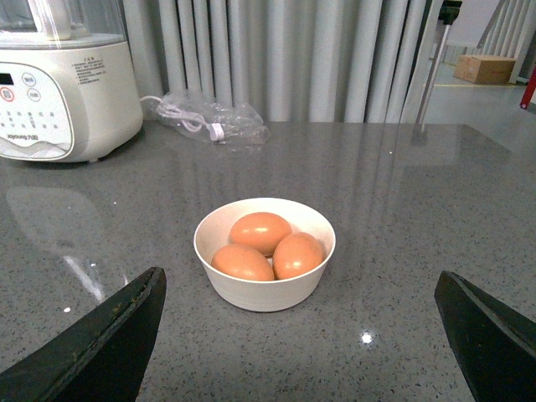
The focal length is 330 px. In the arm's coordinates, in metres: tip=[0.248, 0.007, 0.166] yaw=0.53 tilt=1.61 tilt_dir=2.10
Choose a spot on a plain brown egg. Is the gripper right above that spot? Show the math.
Plain brown egg: at (240, 261)
Where the gripper would land: below the image
Error right in the image ≈ -0.032 m
Error up in the image ≈ 0.129 m
Image right, in the arm's axes = (cos(yaw), sin(yaw)) = (cos(0.53), sin(0.53)) = (0.863, 0.506)
Image up, in the arm's axes = (-sin(yaw), cos(yaw)) = (-0.506, 0.863)
Move = error right × image right + error up × image up = -0.032 × (0.863, 0.506) + 0.129 × (-0.506, 0.863) = (-0.093, 0.095) m
Target = tip + move = (0.248, 0.007) + (-0.093, 0.095) = (0.155, 0.102) m
Length of the move = √((-0.093)² + 0.095²) = 0.133 m
Lined up (within 0.02 m)? 0.133 ≥ 0.02, so no
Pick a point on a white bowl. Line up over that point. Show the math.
White bowl: at (249, 295)
Where the gripper would land: below the image
Error right in the image ≈ -0.025 m
Error up in the image ≈ 0.108 m
Image right, in the arm's axes = (cos(yaw), sin(yaw)) = (cos(0.53), sin(0.53)) = (0.863, 0.506)
Image up, in the arm's axes = (-sin(yaw), cos(yaw)) = (-0.506, 0.863)
Move = error right × image right + error up × image up = -0.025 × (0.863, 0.506) + 0.108 × (-0.506, 0.863) = (-0.076, 0.081) m
Target = tip + move = (0.248, 0.007) + (-0.076, 0.081) = (0.172, 0.088) m
Length of the move = √((-0.076)² + 0.081²) = 0.111 m
Lined up to begin with (within 0.02 m)? 0.111 ≥ 0.02, so no
